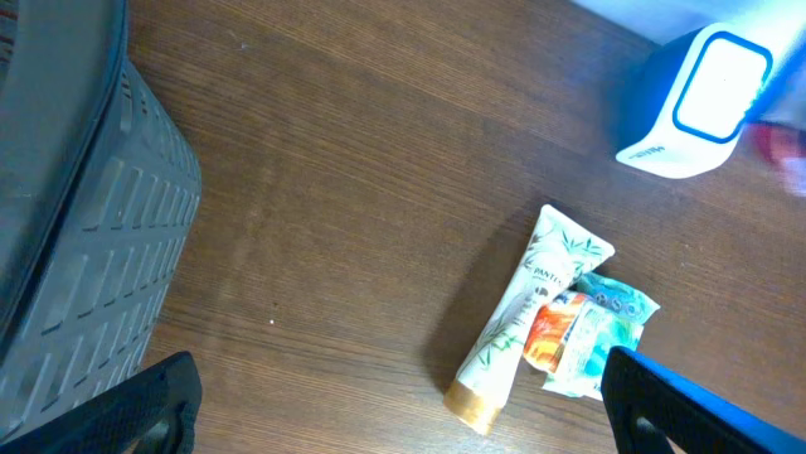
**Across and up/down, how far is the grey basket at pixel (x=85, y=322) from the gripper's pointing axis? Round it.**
left by 0.13 m, down by 0.03 m

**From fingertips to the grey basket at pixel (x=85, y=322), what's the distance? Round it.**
0.15 m

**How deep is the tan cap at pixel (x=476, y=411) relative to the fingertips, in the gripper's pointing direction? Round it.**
0.18 m

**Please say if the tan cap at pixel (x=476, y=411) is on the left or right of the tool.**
right

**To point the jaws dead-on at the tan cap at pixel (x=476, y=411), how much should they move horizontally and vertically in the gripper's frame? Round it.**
right by 0.06 m, down by 0.23 m

